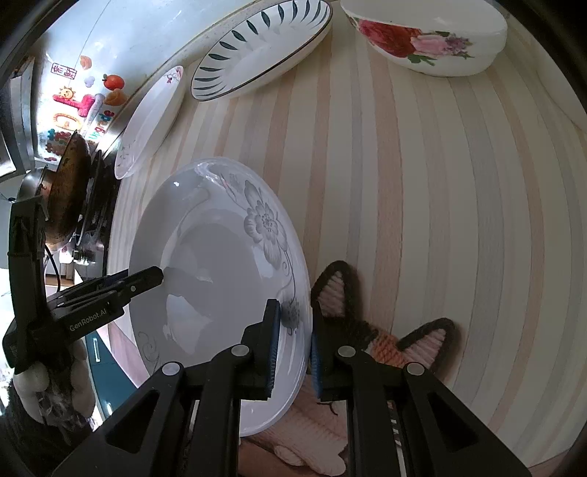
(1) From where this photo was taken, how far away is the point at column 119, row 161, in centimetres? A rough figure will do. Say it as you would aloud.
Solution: Thirty-one centimetres
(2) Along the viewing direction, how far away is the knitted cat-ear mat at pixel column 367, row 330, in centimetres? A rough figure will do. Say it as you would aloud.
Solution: Twelve centimetres
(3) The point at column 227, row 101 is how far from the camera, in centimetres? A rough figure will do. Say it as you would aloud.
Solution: Twenty-one centimetres
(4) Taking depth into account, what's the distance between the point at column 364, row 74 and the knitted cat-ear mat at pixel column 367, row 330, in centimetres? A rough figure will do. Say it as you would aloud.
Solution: Eighteen centimetres
